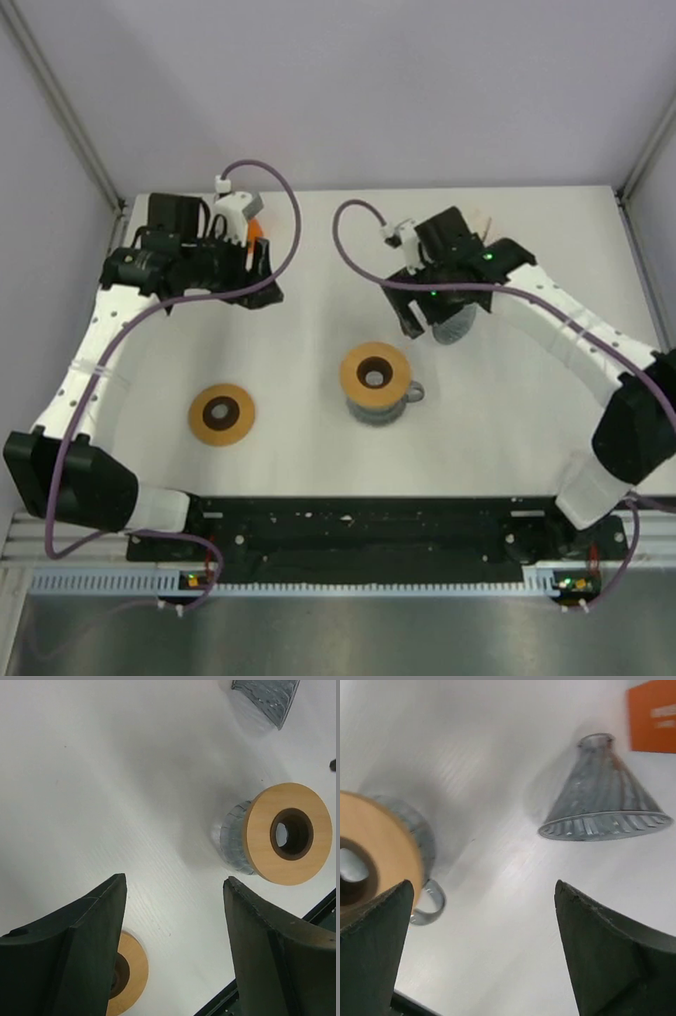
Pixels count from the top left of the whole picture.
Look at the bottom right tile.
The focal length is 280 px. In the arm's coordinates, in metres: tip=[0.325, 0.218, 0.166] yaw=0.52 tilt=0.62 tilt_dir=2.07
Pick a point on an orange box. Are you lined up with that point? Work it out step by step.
Orange box: pixel (672, 715)
Going straight down, the gripper lands at: (484, 833)
Offset right in the image: about 0.133 m
Offset up in the image: about 0.102 m
Image right, in the arm's axes = (cos(yaw), sin(yaw)) = (cos(0.52), sin(0.52)) = (0.868, 0.497)
Image up, in the arm's axes = (-sin(yaw), cos(yaw)) = (-0.497, 0.868)
Move = offset right * image right + offset up * image up = 0.133 * (0.868, 0.497) + 0.102 * (-0.497, 0.868) = (0.065, 0.155) m
Target = tip + move = (0.325, 0.218) + (0.065, 0.155) = (0.390, 0.373) m
Distance to move = sqrt(0.065^2 + 0.155^2) = 0.168 m
Lined up (within 0.02 m)? 0.168 >= 0.02, so no
